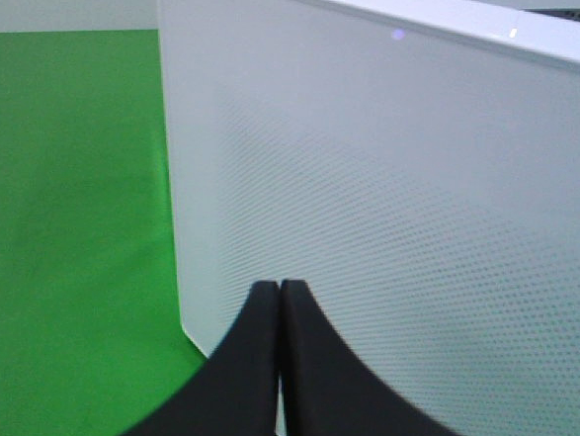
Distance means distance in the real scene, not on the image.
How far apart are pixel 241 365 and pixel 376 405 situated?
23 mm

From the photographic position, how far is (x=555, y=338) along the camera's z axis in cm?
12.4

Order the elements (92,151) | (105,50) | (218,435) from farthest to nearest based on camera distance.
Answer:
(105,50), (92,151), (218,435)

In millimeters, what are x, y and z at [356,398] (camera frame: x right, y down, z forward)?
(9, 26, 72)

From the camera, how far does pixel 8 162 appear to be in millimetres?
435

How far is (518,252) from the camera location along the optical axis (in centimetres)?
12.3

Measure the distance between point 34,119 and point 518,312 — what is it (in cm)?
51.1

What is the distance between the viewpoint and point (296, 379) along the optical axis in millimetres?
79

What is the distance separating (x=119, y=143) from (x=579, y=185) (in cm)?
42.7

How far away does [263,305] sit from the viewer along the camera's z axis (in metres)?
0.103

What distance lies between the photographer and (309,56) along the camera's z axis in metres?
0.145

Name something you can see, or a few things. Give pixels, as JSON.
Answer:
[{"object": "broad white door", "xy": [410, 172]}]

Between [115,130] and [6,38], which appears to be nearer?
[115,130]

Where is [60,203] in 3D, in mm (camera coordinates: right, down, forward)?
(-184, -12, 390)

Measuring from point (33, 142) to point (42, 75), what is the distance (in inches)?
6.94

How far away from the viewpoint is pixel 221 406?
0.069 m

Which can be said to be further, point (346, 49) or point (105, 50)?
point (105, 50)

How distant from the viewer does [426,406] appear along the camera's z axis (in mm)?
167
